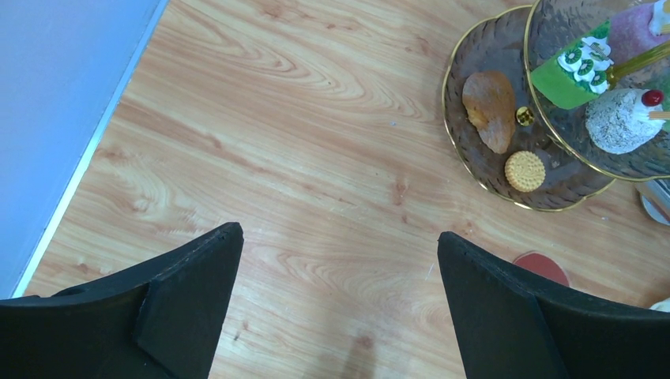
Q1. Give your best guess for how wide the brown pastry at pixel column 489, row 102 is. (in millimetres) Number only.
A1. 54

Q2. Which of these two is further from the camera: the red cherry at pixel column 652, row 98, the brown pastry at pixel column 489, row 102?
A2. brown pastry

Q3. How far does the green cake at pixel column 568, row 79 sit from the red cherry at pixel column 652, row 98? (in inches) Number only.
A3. 2.7

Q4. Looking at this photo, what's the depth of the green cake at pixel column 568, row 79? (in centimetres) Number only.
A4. 26.8

